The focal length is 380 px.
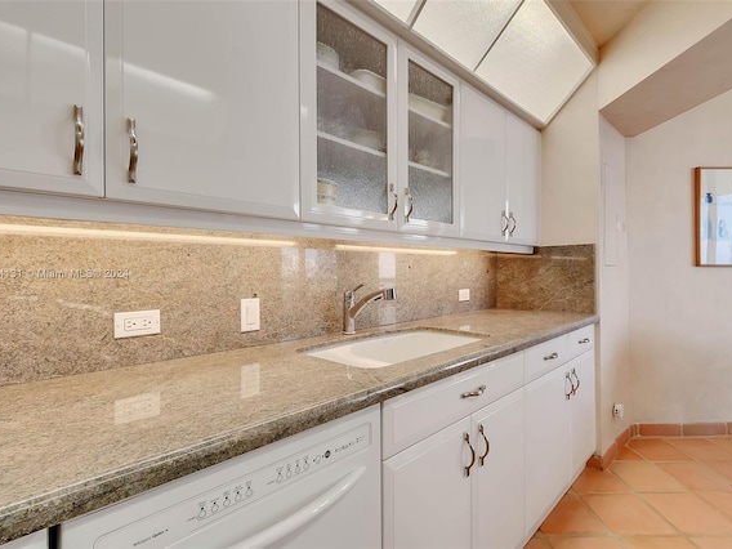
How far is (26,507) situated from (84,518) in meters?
0.08

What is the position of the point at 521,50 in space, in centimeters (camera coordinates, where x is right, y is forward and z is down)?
(79, 190, -113)

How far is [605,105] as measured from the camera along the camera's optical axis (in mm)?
2197

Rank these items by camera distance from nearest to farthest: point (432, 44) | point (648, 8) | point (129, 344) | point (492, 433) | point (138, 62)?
point (138, 62) → point (129, 344) → point (492, 433) → point (432, 44) → point (648, 8)

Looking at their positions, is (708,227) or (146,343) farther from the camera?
(708,227)

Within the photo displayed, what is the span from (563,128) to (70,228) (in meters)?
2.61

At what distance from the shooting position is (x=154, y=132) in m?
0.89

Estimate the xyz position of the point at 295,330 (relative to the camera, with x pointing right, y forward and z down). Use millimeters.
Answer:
(-275, 1504, 221)

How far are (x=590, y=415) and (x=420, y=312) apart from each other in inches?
48.3

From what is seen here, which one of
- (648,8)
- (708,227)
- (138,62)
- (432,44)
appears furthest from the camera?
(708,227)

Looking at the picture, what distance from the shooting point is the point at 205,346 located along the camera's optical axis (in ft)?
4.11

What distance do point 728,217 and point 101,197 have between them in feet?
12.2

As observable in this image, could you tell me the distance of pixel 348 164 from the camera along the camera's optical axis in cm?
139

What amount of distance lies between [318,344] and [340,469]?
2.00ft

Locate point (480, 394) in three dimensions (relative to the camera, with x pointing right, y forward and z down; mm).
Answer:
(382, 1254, 402)

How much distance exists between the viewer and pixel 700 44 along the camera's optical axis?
1613 mm

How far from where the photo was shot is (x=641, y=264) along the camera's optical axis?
9.12 ft

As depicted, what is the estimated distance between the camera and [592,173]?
2.28 meters

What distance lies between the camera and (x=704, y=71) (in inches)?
71.3

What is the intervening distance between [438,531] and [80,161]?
4.28 ft

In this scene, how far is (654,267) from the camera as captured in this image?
9.09ft

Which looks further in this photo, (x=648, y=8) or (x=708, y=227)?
(x=708, y=227)

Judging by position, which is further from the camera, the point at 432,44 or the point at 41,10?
the point at 432,44
